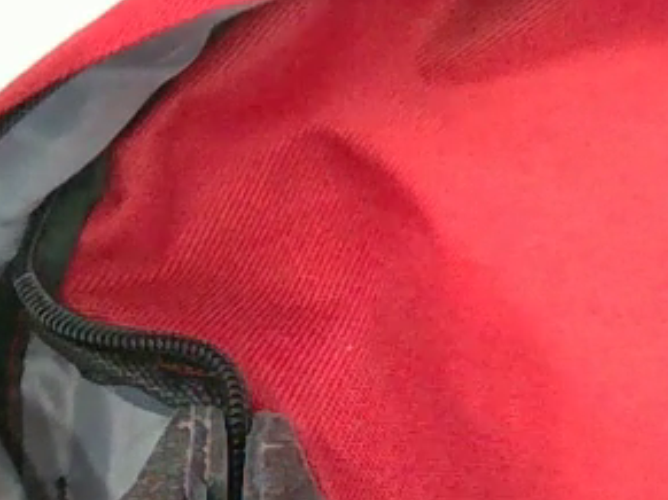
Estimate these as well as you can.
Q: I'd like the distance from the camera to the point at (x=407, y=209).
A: About 8.4 inches from the camera.
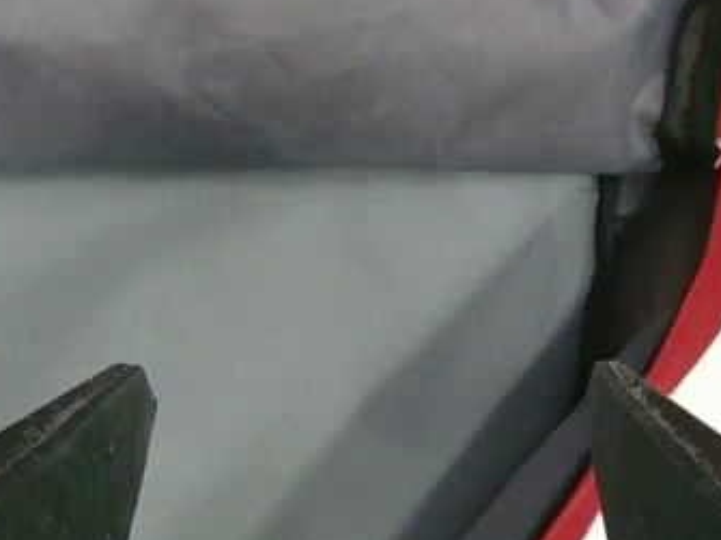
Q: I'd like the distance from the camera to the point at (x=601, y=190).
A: About 11.7 inches from the camera.
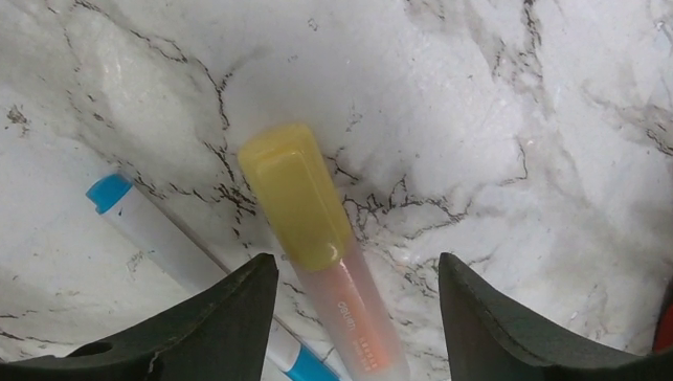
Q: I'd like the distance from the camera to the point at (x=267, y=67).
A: About 5.4 inches from the camera.
